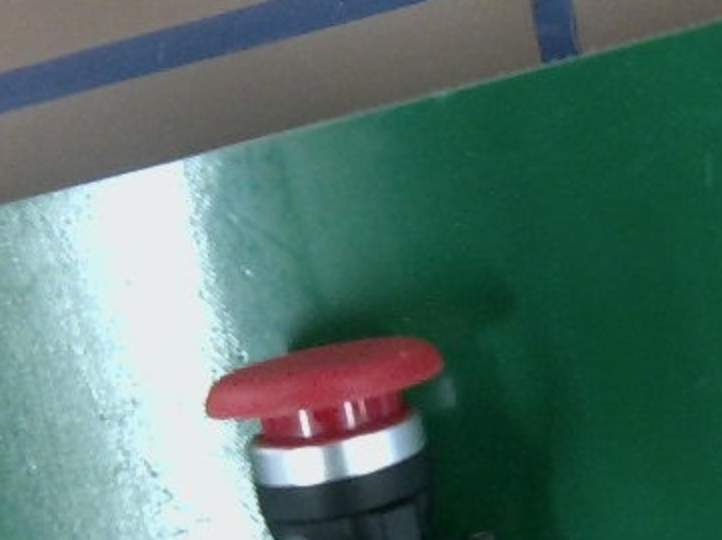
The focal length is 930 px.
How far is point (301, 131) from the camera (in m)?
0.17
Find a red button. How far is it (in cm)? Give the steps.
Position in the image: (319, 395)
Endpoints: (209, 415), (439, 373)
Apparent span = √((439 - 209)² + (415 - 373)²) = 234 px
Real span ≈ 3.8 cm
Distance from the camera = focal length × real span / apparent span = 930 × 3.8 / 234 = 15.1 cm
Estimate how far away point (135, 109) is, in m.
0.24
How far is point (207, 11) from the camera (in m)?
0.24
